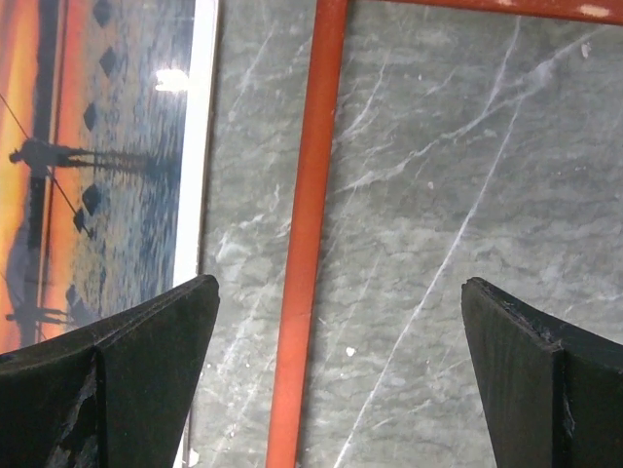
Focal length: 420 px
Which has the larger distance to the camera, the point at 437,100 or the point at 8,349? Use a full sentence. Of the point at 437,100 and the point at 8,349, the one farther from the camera is the point at 8,349.
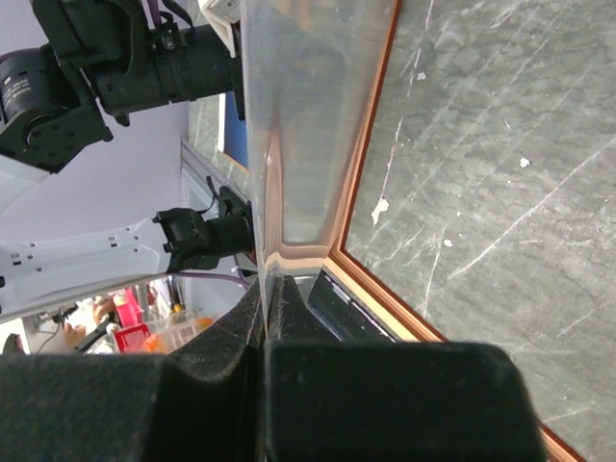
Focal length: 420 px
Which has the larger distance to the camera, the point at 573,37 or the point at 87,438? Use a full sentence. Of the point at 573,37 and the point at 87,438, the one farther from the camera is the point at 573,37.
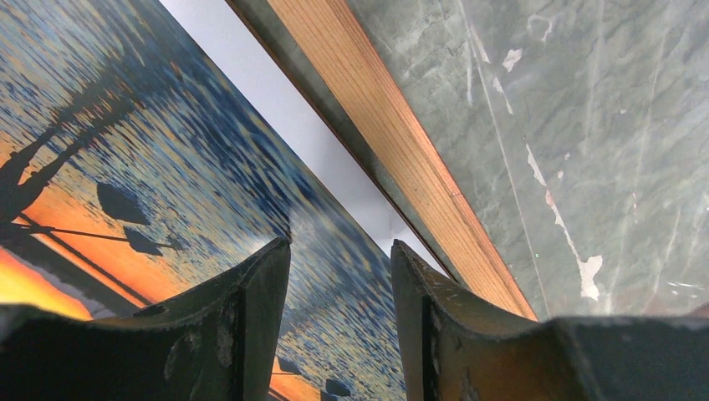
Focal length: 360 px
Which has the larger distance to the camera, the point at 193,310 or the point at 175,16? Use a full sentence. Of the point at 193,310 and the point at 175,16, the one farther from the camera is the point at 175,16.
